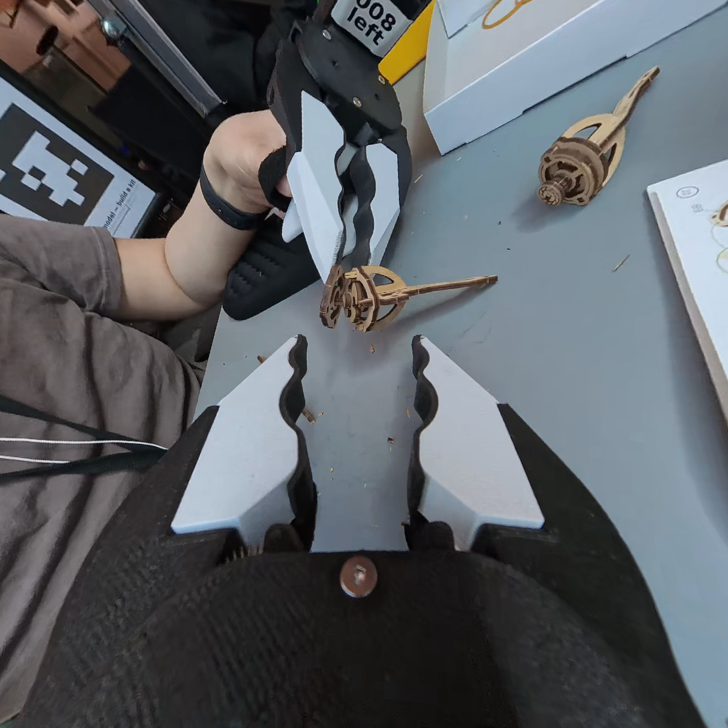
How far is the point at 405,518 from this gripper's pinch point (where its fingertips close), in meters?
0.089

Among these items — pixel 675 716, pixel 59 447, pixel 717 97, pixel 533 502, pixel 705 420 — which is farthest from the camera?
pixel 59 447

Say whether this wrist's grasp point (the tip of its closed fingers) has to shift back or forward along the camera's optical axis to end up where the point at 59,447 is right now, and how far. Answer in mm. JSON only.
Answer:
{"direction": "forward", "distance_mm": 93}

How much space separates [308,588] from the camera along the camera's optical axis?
0.160ft

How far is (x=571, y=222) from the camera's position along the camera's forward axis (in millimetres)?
154

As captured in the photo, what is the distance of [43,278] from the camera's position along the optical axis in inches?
12.13

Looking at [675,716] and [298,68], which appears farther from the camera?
[298,68]

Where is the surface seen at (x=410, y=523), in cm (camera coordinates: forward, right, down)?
(13.9, 2.1, 7.2)

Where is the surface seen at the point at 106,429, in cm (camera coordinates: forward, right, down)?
(27.9, -23.5, 6.0)

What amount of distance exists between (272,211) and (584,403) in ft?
1.245

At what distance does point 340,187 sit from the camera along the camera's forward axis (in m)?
0.158

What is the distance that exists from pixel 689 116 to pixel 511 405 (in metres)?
0.157

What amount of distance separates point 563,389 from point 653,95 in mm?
164

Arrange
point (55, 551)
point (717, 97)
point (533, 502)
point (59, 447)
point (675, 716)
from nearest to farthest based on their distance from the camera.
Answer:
point (675, 716)
point (533, 502)
point (717, 97)
point (55, 551)
point (59, 447)

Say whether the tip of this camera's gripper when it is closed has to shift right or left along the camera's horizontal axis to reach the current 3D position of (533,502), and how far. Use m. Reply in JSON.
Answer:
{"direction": "right", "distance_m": 0.038}

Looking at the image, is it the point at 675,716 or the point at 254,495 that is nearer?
the point at 675,716

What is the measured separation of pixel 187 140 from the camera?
42.28 inches

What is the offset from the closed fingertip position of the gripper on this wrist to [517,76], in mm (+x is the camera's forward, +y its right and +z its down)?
(35, 96, -163)

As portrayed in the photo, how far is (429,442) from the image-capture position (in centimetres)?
8.0

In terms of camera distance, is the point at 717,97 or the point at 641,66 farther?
the point at 641,66

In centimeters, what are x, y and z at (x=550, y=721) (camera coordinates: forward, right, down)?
(3.7, 2.3, 4.3)

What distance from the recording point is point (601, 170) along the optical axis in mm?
137

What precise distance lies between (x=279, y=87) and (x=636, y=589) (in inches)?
8.69

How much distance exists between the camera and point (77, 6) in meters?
3.826

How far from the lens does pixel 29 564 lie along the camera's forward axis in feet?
0.692

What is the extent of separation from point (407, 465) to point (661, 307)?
12.3 cm

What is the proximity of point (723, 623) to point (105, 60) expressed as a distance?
6531mm
